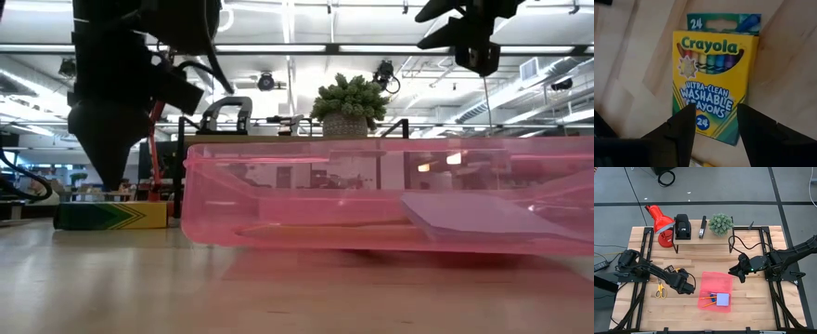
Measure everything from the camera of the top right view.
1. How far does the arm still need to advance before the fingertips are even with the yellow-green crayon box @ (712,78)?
That'd be 2.7 cm.
